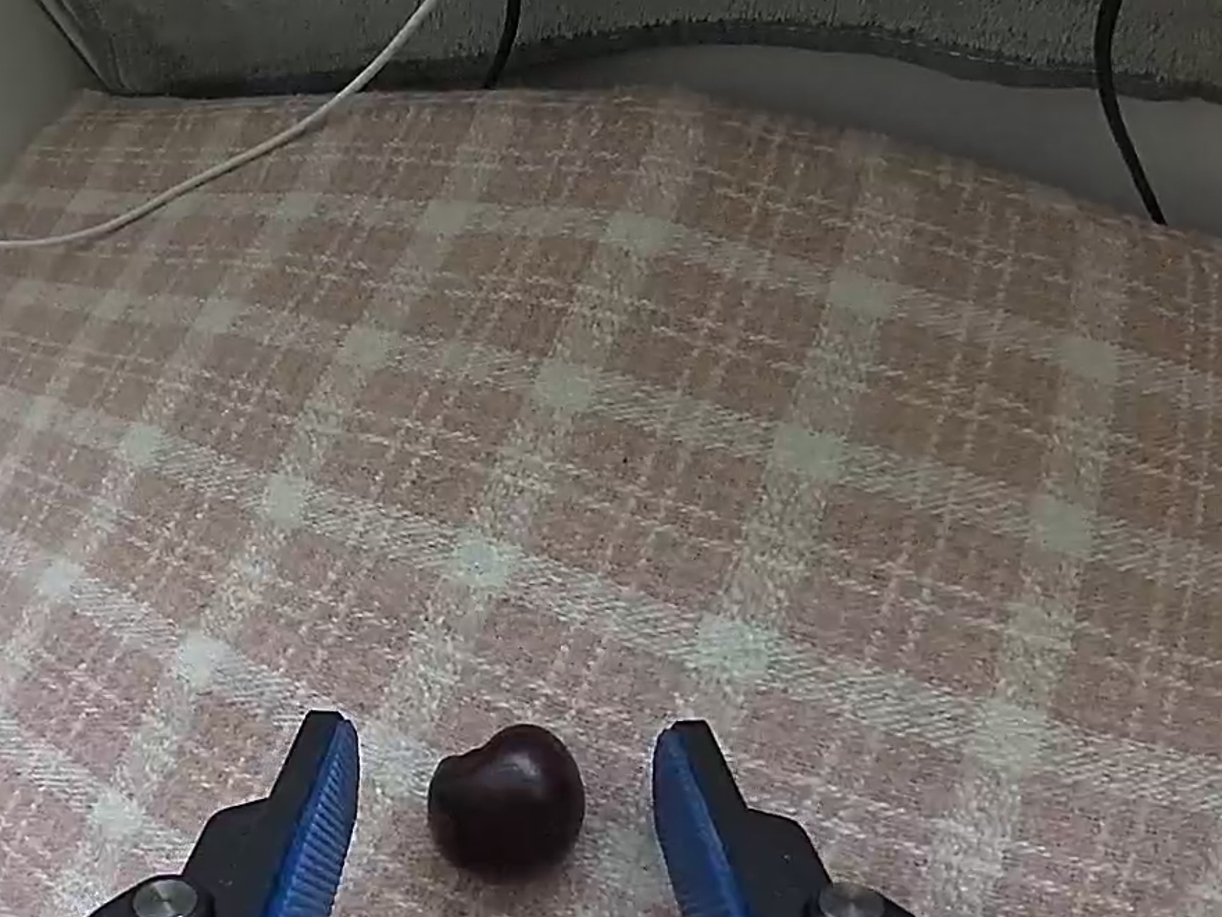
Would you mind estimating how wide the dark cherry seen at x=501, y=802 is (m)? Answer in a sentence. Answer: I'd put it at 0.024 m.
